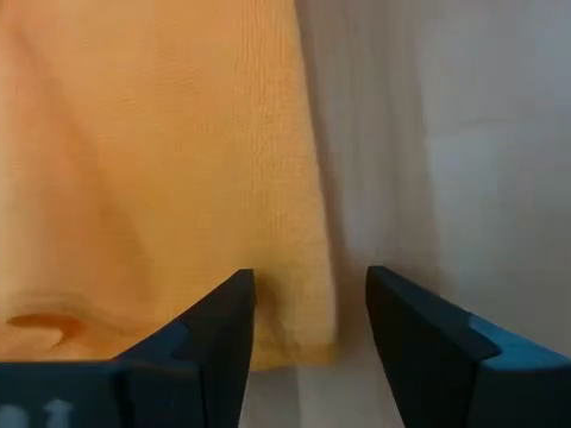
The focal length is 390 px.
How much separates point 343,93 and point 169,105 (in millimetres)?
59

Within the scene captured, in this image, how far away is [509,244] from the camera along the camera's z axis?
0.340 ft

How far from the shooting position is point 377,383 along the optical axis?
113 mm

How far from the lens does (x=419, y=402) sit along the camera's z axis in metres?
0.076

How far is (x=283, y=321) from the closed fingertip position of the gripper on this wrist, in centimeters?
1.6

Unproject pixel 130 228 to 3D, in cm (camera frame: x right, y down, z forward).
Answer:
(-5.5, 0.5, 13.5)

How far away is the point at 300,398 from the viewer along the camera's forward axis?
0.394 ft

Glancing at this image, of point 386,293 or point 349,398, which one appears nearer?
point 386,293

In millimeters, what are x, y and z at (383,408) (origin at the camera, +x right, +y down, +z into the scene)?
(28, 57, 112)

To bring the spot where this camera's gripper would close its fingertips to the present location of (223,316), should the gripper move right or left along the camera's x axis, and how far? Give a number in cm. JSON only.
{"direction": "left", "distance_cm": 1.8}

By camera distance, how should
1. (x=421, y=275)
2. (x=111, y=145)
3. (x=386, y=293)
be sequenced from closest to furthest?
(x=386, y=293)
(x=421, y=275)
(x=111, y=145)

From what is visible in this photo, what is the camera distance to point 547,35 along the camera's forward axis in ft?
0.337

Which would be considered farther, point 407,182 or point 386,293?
point 407,182

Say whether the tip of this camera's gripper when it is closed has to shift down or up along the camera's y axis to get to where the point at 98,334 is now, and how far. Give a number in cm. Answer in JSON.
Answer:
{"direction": "down", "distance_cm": 2.2}

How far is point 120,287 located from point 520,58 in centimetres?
14.0

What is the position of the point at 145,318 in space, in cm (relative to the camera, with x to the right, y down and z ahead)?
(-4.8, 3.6, 13.1)

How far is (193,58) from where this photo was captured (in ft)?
0.424

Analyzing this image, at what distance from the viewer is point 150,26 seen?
135 millimetres

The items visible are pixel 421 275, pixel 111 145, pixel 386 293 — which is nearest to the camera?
pixel 386 293

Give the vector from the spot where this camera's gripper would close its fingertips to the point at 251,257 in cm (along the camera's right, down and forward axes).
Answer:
(-1.7, -0.7, 1.2)

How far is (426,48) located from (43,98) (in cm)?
13.6

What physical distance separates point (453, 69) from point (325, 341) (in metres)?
0.086

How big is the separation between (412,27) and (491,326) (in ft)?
0.284

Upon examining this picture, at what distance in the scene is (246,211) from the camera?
4.81 inches

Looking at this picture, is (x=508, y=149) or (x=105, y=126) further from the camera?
(x=105, y=126)

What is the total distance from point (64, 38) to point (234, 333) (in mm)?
137

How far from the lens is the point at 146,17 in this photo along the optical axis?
0.445 ft
